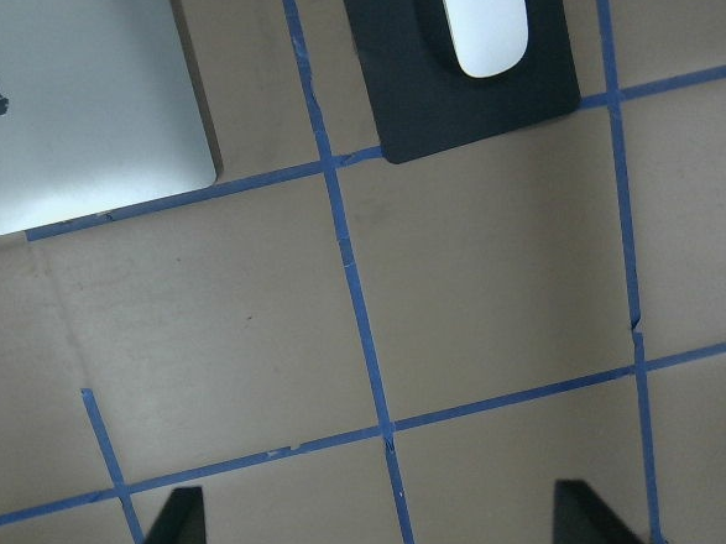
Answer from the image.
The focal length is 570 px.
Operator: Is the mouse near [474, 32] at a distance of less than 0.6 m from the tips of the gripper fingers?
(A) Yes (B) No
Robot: A
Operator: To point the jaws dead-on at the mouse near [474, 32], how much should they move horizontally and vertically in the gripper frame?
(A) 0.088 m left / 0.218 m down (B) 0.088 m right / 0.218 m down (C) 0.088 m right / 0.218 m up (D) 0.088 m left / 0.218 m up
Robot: C
